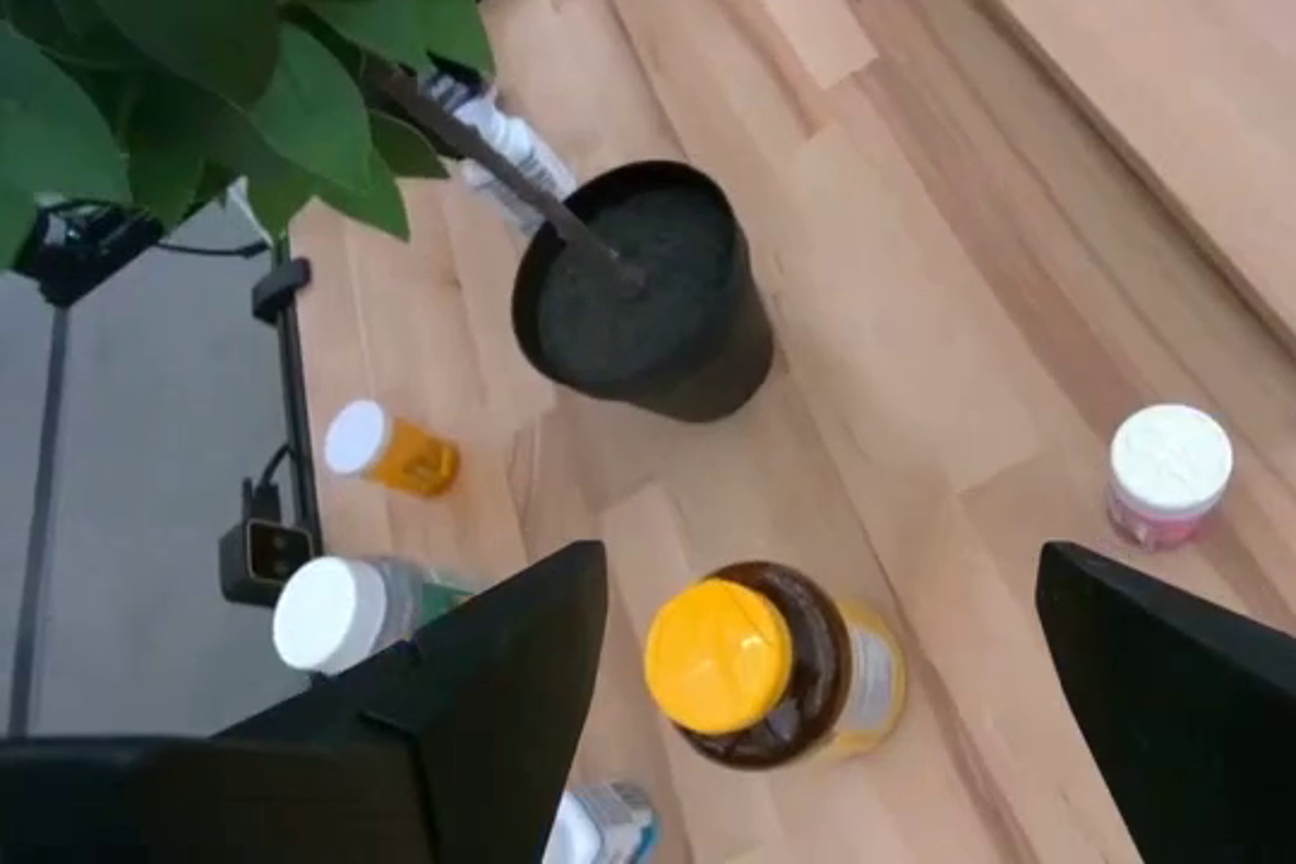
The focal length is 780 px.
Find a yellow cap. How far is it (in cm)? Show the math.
Pixel: (718, 639)
Edge pixels: (718, 579), (718, 733)
Size in the image = 733 - 579 = 154 px
True size: about 4.7 cm
Depth = focal length * true size / size in the image = 780 * 4.7 / 154 = 23.8 cm
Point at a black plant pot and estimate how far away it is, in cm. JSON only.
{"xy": [663, 346], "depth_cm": 35.6}
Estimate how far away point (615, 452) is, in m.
0.453
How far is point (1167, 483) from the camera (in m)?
0.266
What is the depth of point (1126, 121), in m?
0.352
